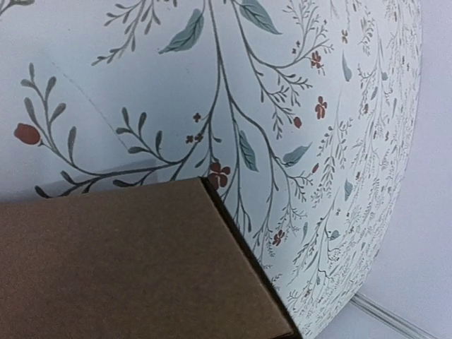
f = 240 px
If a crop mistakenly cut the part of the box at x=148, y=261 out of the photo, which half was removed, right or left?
Left.
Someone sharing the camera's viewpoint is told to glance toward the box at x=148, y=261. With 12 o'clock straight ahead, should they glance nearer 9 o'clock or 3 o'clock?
9 o'clock.
